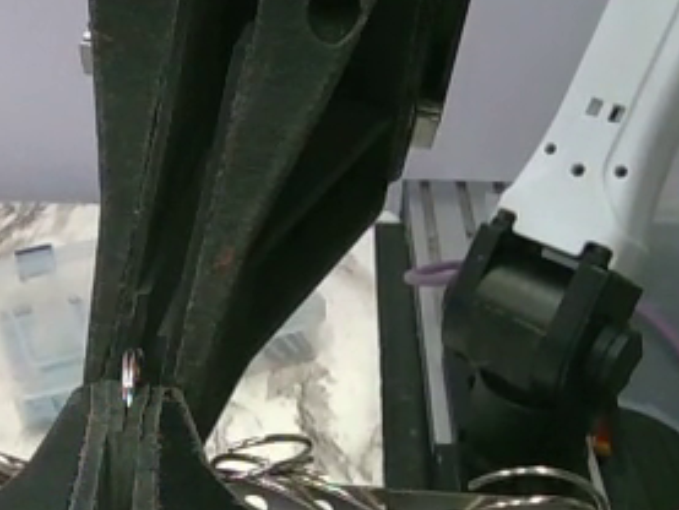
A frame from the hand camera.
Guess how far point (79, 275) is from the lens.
Maybe 63.7 cm.
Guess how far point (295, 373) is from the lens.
Maybe 62.0 cm.
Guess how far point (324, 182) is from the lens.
Maybe 17.8 cm.
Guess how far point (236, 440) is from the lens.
Maybe 56.7 cm.
